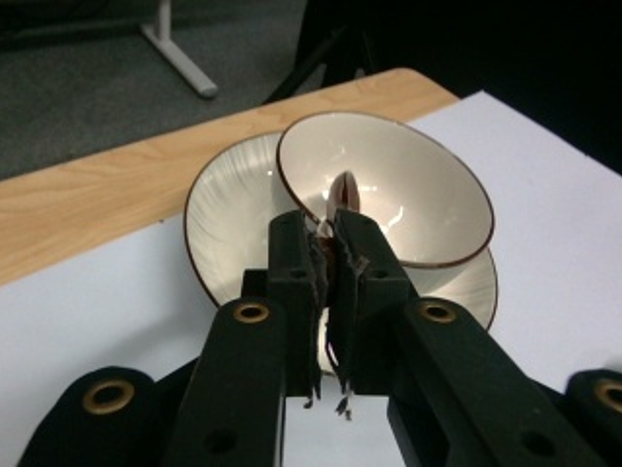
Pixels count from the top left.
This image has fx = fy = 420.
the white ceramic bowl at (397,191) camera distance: 26.0 cm.
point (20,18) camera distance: 150.3 cm.
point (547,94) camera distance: 81.9 cm.
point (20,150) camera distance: 110.5 cm.
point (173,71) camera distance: 154.2 cm.
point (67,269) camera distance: 21.7 cm.
